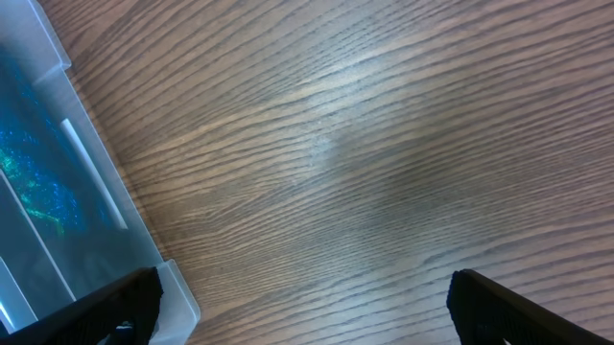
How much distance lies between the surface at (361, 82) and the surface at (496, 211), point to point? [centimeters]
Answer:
About 13.8 centimeters.
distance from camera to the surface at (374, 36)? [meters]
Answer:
Its depth is about 0.223 meters.
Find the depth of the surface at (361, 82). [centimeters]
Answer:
23.1 centimeters or so.
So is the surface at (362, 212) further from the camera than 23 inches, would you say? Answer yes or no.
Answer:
No
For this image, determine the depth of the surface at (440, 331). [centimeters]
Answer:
25.8 centimeters or so.
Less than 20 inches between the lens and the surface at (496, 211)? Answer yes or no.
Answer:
Yes
